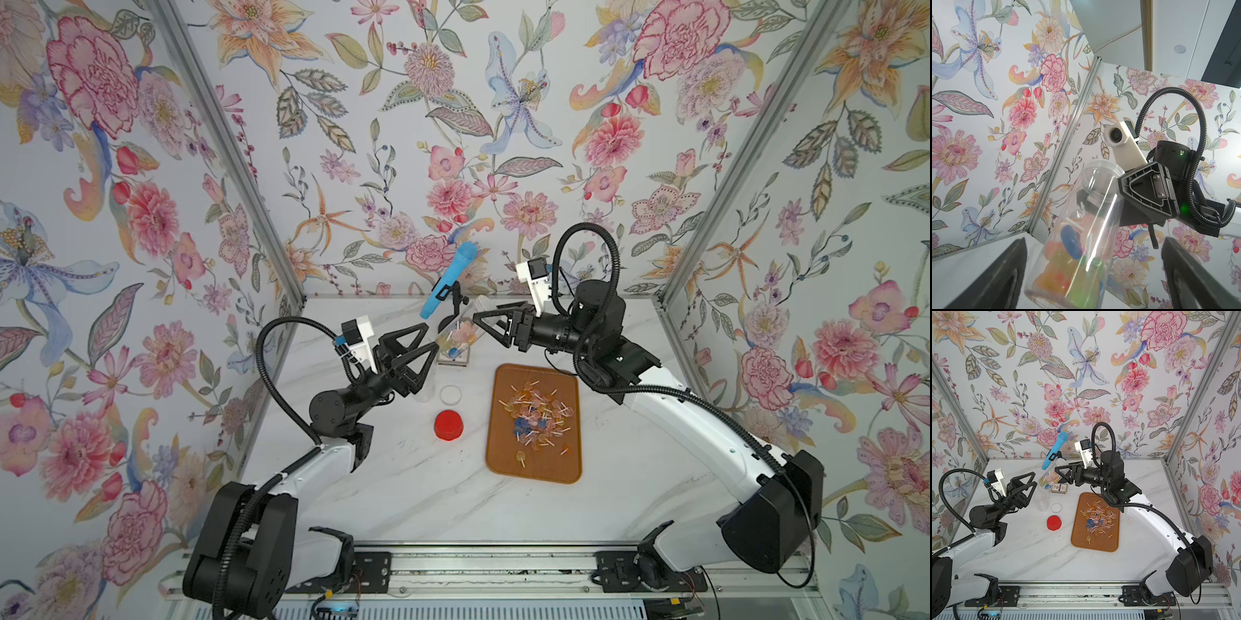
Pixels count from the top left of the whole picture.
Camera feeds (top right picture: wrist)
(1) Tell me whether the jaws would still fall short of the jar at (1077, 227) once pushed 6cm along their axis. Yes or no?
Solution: No
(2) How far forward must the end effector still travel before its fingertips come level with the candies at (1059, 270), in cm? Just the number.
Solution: 1.0
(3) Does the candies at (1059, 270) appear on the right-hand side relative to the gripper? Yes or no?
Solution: No
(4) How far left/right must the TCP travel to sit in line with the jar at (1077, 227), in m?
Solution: left by 0.015
